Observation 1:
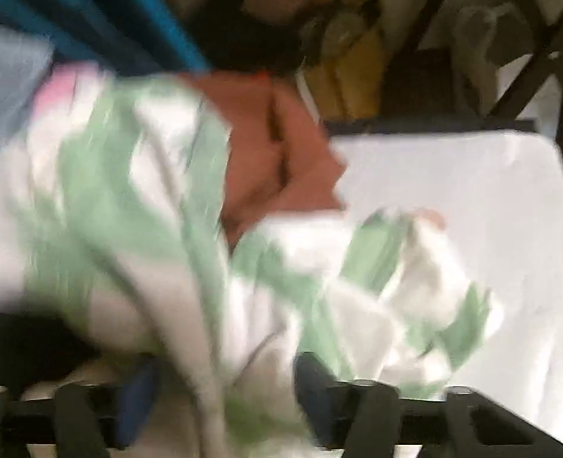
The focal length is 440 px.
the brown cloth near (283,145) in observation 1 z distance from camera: 14.0 inches.
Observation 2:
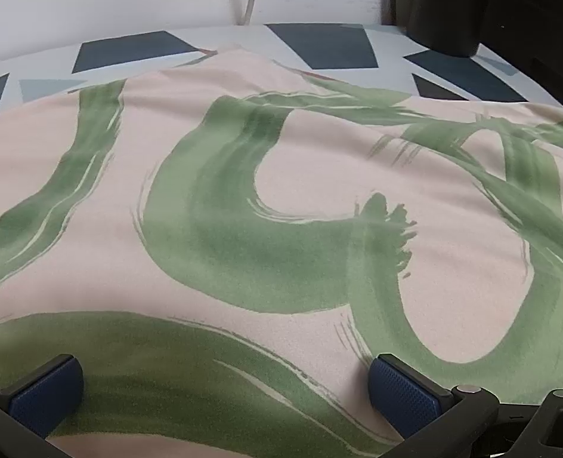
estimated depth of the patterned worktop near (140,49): 14.1 inches.
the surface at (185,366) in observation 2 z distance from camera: 5.2 inches.
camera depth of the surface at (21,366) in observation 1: 7.7 inches.
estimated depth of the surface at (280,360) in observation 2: 5.4 inches.
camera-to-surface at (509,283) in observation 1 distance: 12.2 inches.
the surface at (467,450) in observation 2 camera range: 2.8 inches.
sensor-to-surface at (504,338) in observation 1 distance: 11.4 inches.
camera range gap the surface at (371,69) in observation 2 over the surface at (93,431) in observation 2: 9.7 inches.
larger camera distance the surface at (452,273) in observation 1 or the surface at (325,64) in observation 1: The surface at (325,64) in observation 1.
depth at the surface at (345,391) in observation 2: 5.1 inches.
